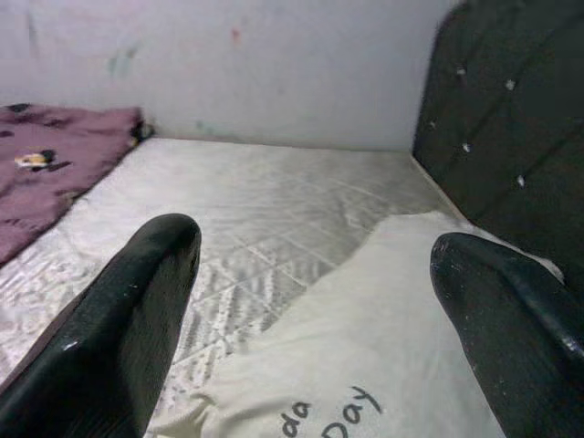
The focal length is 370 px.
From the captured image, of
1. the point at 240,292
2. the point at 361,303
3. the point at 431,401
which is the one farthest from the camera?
the point at 240,292

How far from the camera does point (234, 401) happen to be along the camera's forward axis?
369 millimetres

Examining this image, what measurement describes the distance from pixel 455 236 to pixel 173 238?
0.069 metres

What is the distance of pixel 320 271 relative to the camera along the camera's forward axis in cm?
77.0

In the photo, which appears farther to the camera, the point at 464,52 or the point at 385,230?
the point at 464,52

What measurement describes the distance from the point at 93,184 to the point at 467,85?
1.071 m

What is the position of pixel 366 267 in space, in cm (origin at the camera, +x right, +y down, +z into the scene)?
(10.2, 7.2, 54.1)

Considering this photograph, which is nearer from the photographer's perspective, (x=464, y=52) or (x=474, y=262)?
(x=474, y=262)

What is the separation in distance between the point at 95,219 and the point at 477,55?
3.449 feet

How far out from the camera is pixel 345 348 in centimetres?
39.5

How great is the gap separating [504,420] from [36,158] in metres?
1.364

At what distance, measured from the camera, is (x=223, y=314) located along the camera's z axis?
64.2cm

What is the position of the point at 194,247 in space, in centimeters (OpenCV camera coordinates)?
(-2.7, 0.8, 10.0)

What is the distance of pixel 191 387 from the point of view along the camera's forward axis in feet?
1.697

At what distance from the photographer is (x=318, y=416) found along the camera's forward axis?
1.119ft

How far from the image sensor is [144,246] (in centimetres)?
8.0

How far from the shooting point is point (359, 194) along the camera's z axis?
110.7 centimetres

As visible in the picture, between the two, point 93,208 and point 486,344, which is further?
point 93,208

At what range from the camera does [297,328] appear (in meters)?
0.440

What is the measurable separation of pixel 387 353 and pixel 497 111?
0.733m

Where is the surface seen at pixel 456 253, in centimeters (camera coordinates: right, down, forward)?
(3.9, 0.8, 9.1)

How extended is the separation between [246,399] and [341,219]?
64.9 centimetres

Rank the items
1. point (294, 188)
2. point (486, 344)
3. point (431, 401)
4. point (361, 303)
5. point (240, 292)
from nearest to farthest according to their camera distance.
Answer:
point (486, 344) → point (431, 401) → point (361, 303) → point (240, 292) → point (294, 188)
